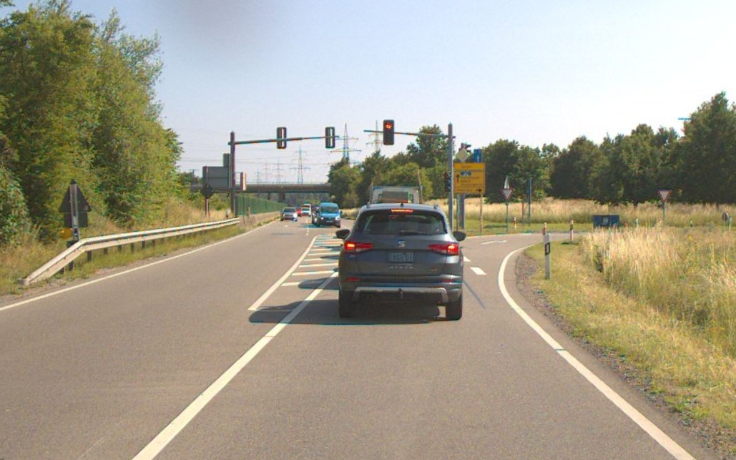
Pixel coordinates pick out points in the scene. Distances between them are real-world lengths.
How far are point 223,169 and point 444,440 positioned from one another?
212 ft

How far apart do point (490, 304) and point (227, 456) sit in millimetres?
12627

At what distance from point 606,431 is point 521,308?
34.5 ft

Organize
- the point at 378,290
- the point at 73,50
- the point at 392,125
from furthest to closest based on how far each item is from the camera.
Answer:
the point at 392,125 → the point at 73,50 → the point at 378,290

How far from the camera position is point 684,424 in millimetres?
8309

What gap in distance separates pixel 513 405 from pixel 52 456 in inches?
141

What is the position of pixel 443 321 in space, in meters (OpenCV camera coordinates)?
(1.06, 1.22, 16.13)

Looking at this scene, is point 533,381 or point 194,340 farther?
point 194,340

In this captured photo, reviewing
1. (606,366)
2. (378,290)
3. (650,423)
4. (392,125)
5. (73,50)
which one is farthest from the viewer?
(392,125)

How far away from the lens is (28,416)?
853 centimetres

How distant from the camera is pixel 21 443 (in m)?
7.65

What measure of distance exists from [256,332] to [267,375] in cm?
374

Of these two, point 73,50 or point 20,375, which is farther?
point 73,50

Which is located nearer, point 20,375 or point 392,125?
point 20,375

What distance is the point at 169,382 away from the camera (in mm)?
10271

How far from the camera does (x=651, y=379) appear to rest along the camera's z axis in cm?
1073

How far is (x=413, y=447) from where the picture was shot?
7.49 meters

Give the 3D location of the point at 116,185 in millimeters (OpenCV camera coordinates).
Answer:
(-10271, -1739, 47825)

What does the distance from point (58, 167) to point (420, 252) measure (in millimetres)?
20820

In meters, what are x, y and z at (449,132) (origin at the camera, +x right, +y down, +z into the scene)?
(4.80, -5.44, 67.67)

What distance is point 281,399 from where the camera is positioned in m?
9.32

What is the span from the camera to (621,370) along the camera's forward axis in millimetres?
11517

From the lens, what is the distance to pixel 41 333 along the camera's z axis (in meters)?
14.2
